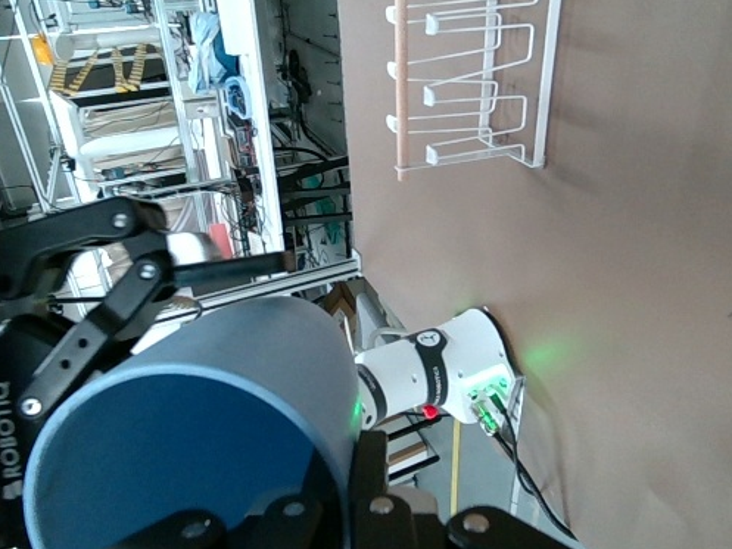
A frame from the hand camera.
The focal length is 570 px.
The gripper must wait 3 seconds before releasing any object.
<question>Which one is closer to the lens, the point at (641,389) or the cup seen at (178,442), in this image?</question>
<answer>the cup seen at (178,442)</answer>
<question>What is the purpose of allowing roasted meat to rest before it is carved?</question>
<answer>Resting allows the meat to retain more of its juices when it is carved.</answer>
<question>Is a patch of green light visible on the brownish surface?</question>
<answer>Yes, it is.</answer>
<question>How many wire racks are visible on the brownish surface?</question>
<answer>One rack.</answer>
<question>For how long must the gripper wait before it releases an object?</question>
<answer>The gripper must wait 3 seconds.</answer>
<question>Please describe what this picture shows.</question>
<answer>A black robotic gripper is positioned around a large blue-grey cup, with a wire rack on a brownish surface, part of a white robot and cluttered metal shelving in view.</answer>
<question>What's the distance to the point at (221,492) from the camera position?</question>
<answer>about 0.190 m</answer>
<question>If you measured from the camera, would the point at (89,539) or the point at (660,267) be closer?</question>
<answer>the point at (89,539)</answer>
